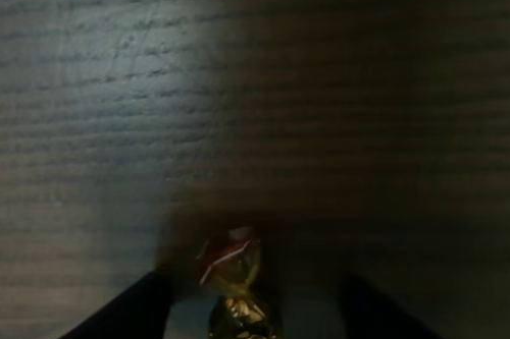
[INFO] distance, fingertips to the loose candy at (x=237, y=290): 2 centimeters
